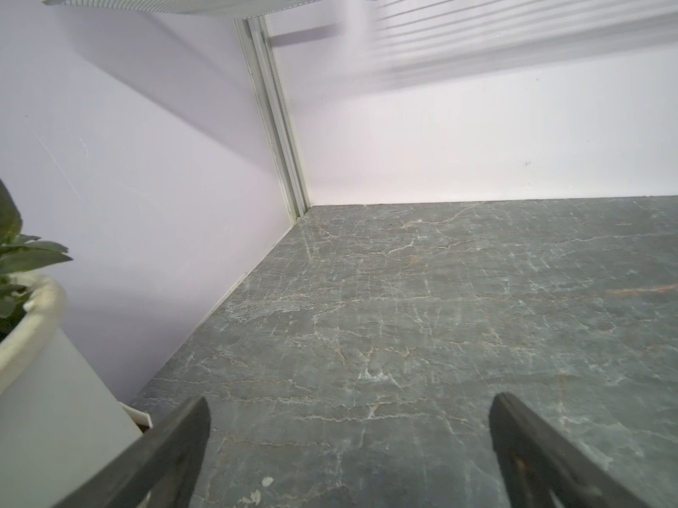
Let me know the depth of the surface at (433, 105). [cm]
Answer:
43.2 cm
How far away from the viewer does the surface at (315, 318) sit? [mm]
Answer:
308 mm
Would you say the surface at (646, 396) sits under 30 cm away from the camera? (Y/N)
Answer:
Y
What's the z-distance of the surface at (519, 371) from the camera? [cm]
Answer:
21.5 cm
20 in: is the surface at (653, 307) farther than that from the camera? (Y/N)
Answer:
N
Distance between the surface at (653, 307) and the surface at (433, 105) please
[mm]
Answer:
343 mm
